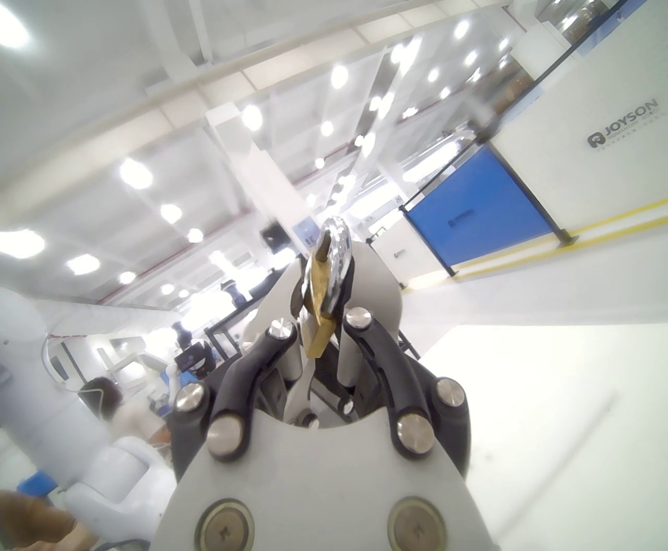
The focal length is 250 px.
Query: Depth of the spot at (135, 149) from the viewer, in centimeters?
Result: roughly 243 cm
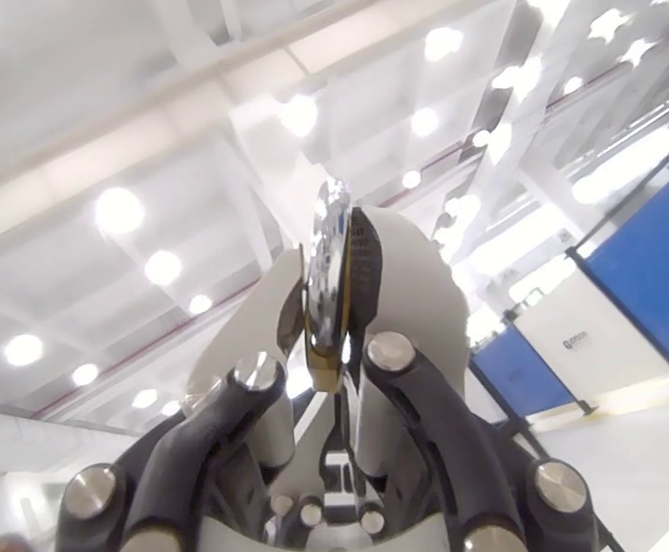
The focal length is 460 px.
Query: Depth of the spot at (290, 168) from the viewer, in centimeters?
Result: roughly 348 cm
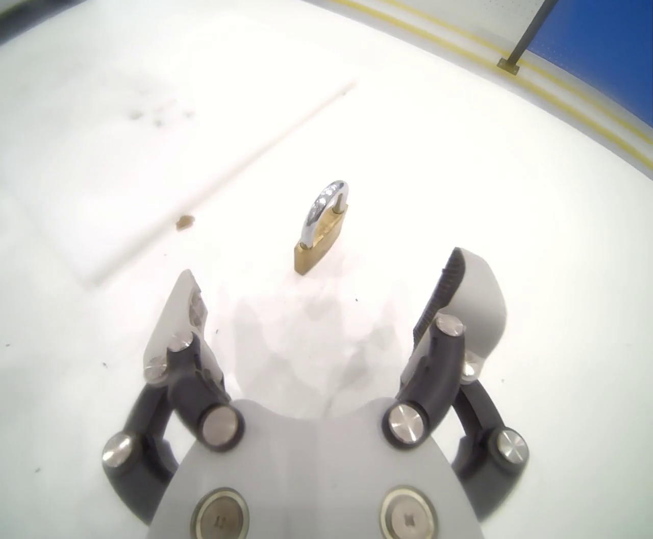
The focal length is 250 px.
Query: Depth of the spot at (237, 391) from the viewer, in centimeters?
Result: roughly 14 cm
